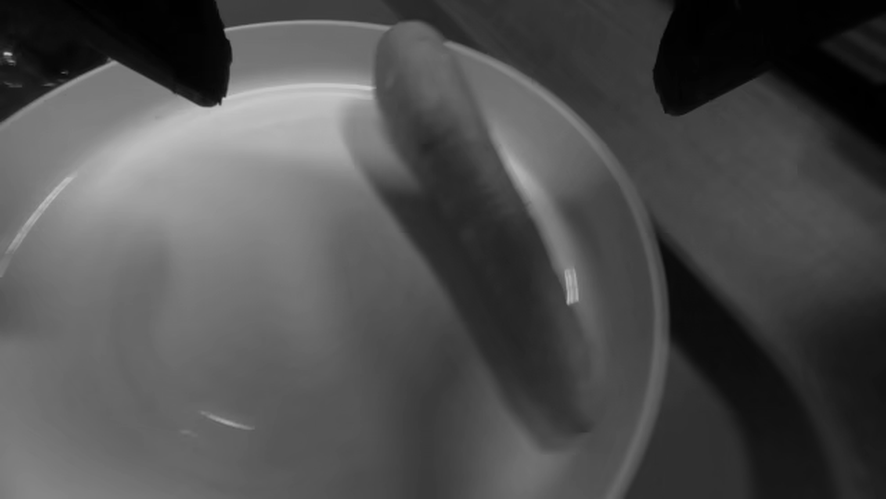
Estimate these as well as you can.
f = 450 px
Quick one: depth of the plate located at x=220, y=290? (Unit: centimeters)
12.6
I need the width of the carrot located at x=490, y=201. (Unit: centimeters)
2.2
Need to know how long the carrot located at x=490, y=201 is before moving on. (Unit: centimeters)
12.9
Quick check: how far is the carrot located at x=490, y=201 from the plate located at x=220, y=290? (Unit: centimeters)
8.0
